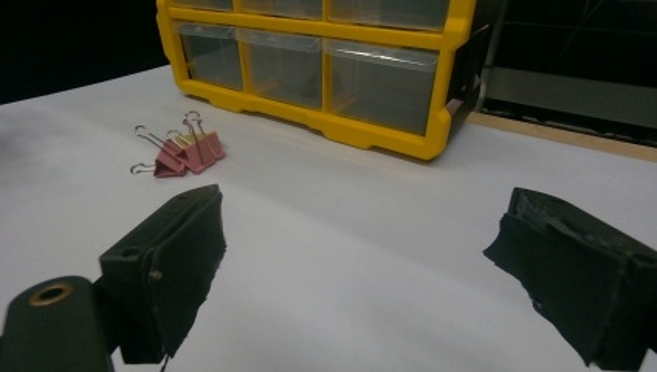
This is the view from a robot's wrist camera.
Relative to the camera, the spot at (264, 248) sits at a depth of 240 millimeters.
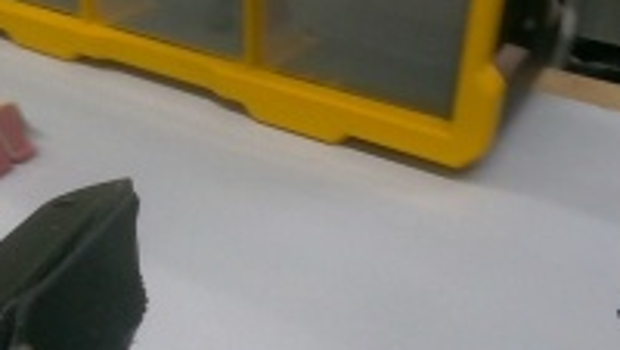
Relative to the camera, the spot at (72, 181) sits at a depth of 314 millimeters.
